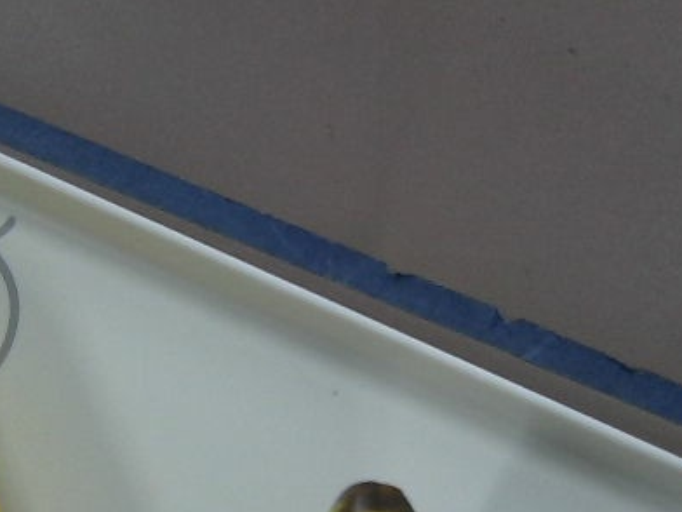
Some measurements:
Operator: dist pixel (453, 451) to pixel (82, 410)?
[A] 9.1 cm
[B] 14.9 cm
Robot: [A]
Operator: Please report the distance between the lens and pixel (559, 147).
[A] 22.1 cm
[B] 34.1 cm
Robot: [A]
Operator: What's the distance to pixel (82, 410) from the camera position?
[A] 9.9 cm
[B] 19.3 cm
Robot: [B]
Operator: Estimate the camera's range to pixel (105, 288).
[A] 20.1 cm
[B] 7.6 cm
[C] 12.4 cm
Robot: [A]
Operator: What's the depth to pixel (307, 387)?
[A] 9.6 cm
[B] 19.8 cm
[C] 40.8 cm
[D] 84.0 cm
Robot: [B]
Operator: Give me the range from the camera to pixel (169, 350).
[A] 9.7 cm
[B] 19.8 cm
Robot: [B]
